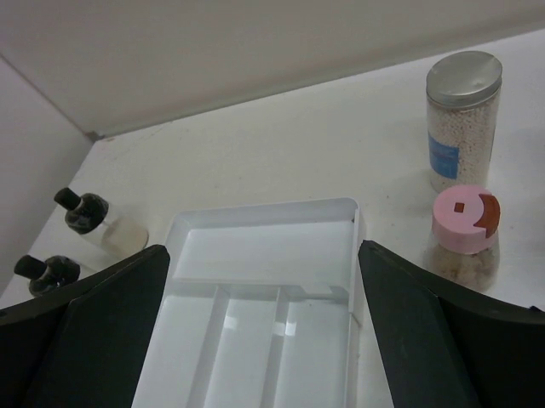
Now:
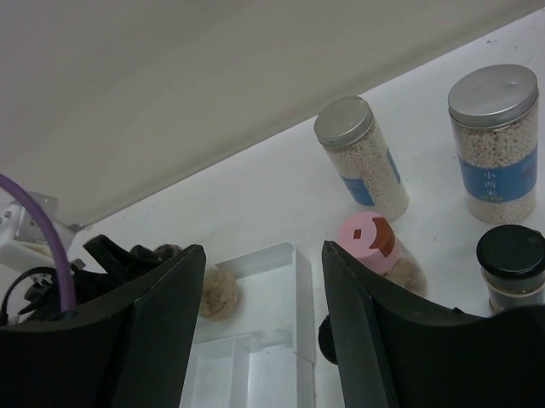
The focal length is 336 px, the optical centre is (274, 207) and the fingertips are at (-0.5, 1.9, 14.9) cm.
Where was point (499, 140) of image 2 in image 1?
out of view
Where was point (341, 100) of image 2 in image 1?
[468, 54]
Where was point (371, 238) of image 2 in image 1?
[477, 215]
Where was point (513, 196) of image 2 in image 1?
out of view
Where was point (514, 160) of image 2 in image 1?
out of view
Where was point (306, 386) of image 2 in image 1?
[353, 346]
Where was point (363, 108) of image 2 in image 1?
[494, 70]
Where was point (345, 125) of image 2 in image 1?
[467, 84]
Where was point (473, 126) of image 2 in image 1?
out of view
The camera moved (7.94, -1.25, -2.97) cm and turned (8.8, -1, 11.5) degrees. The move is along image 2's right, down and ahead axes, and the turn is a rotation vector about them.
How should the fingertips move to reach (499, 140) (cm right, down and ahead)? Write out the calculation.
Match in image 1: out of view, so can't triangulate
Depth by eye ≈ 25.3 cm
Right of the camera ≈ 17.2 cm
Down from the camera ≈ -5.1 cm
From the fingertips = (right, down, depth) - fingertips = (17.2, -5.1, 25.3) - (-0.5, 1.9, 14.9) = (17.7, -7.0, 10.4) cm
Between the fingers? no
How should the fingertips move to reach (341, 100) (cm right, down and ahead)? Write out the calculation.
Match in image 1: (468, 54)
Lens distortion: small
With the camera's turn undone = (468, 54) rotated by (-8.8, 1, -11.5) degrees = (436, 78)
Disparity in x = 436 - 341 = 95 px
Pixels from centre = 436 - 274 = 162 px
Depth = (focal length · move right - pixels from centre · move ahead) / disparity = (336 · 7.94 - 162 · (-2.97)) / 95 = (2667.84 - (-481.14)) / 95 = 3148.98 / 95 = 33.1 cm
Right of the camera = (x - centre x) · depth / focal length = (341 - 274) · 33.1 / 336 = 6.6 cm
Down from the camera = (y - centre y) · depth / focal length = (100 - 207) · 33.1 / 336 = -10.5 cm
From the fingertips = (right, down, depth) - fingertips = (6.6, -10.5, 33.1) - (-0.5, 1.9, 14.9) = (7.1, -12.4, 18.2) cm
Between the fingers? no
